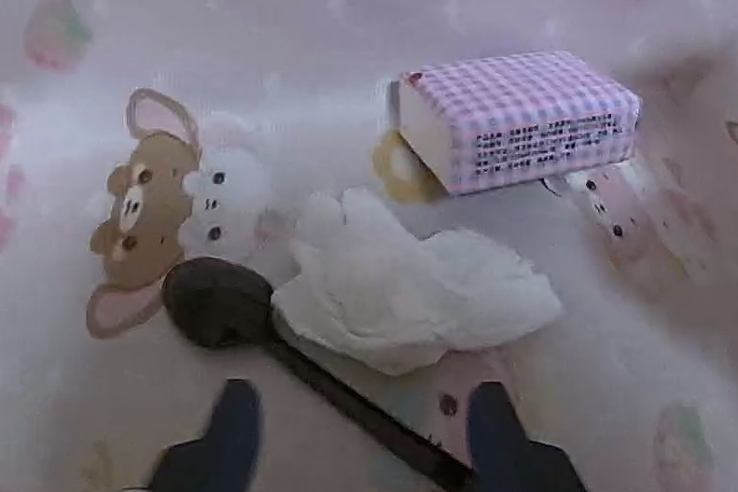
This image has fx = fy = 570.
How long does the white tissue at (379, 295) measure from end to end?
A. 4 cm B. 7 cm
B
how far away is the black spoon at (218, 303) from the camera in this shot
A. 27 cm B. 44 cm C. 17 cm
C
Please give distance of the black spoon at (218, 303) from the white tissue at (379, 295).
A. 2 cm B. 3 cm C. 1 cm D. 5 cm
D
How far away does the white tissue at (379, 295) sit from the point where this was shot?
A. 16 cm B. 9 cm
A
